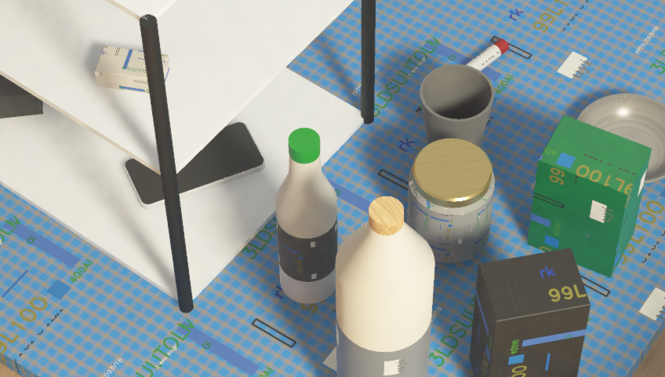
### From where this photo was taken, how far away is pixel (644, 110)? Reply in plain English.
Close to 1.98 m.

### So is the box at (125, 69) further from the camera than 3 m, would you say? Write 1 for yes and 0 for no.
0

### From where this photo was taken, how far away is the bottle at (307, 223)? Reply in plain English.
It's about 1.74 m away.

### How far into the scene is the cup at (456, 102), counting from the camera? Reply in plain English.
Depth: 1.96 m.

